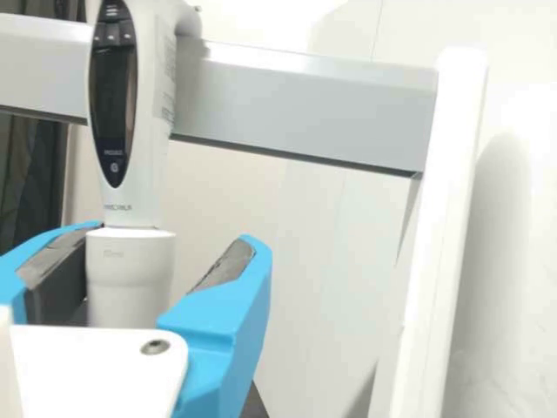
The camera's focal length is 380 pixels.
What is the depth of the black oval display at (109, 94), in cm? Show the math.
True span ~ 1.8 cm
Endpoints: (89, 94), (136, 94)
Span in the image = 136 - 89 = 47 px
Distance from the camera = focal length * true span / span in the image = 380 * 1.8 / 47 = 14.6 cm
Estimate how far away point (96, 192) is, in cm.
104.8
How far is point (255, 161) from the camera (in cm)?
96.7
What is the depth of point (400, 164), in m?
0.172
